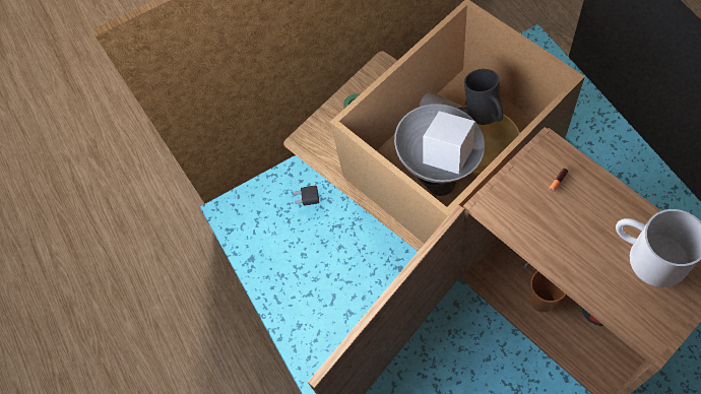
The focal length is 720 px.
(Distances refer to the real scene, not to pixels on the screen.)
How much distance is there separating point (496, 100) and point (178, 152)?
972 mm

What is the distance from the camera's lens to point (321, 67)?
2.025 meters

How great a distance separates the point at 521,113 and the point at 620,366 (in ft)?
1.946

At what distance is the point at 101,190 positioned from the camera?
8.161ft

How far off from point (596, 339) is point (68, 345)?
5.338 ft

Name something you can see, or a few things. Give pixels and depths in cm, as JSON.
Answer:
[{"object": "plug", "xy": [308, 195], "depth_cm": 154.0}, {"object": "mug", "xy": [668, 243], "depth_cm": 108.3}, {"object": "cup", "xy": [544, 292], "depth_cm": 139.4}, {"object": "box", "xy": [448, 142], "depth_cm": 131.9}]

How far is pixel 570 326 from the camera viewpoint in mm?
1362

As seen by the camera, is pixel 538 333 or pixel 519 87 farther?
pixel 519 87

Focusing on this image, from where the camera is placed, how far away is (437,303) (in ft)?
4.620

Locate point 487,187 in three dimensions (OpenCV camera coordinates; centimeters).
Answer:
(22.4, -1.6, 116.3)

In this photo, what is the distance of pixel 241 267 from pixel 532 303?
1.969 ft

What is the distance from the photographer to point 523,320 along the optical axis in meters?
1.378

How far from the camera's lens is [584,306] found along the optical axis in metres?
1.058

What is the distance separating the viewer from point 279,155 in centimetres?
226.6

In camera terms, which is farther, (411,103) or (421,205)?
(411,103)

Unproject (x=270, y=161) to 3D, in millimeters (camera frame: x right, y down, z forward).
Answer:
(-249, -110, 2266)

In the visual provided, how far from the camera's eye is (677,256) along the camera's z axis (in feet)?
3.517
